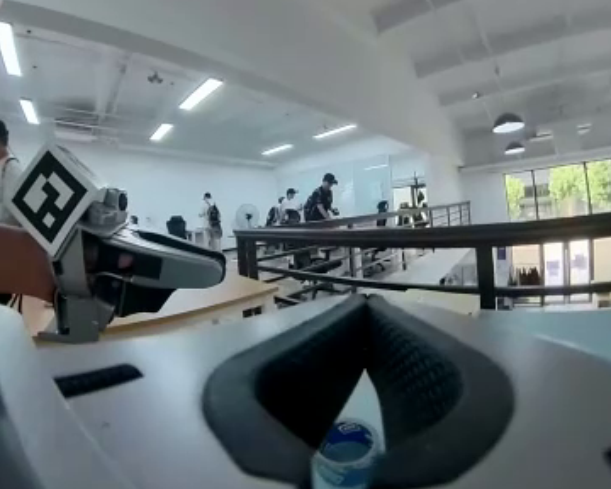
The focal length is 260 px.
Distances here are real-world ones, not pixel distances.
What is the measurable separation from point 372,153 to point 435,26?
2.833 m

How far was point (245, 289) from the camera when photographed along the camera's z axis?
52.45 inches

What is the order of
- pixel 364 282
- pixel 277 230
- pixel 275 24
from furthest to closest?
pixel 275 24 > pixel 277 230 > pixel 364 282

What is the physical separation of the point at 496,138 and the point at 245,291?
6655 mm

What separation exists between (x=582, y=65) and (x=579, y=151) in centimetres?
208.7

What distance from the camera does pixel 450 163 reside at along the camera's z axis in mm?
5222

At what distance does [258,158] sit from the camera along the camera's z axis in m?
6.412

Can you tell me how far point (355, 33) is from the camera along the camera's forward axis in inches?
98.31

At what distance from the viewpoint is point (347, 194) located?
5.468m

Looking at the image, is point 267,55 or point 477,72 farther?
point 477,72

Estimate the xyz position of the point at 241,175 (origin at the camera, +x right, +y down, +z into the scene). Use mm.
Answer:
(-1785, -1808, 6925)

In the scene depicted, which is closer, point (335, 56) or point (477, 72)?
point (335, 56)

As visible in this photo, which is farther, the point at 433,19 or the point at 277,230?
the point at 433,19

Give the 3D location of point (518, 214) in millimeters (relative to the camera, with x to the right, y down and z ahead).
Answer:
(4951, -432, 4739)

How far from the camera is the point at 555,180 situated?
3.962 meters

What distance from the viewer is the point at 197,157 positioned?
635.7 cm

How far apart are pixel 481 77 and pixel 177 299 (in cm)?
588.9

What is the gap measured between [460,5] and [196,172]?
692.8 cm

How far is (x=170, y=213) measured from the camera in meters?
6.526

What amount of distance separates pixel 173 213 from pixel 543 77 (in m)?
9.131

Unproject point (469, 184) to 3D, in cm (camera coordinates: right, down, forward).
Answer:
(406.0, -135.1, 541.2)

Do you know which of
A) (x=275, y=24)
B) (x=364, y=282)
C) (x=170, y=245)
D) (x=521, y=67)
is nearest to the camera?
(x=170, y=245)

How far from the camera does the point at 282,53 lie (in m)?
1.850
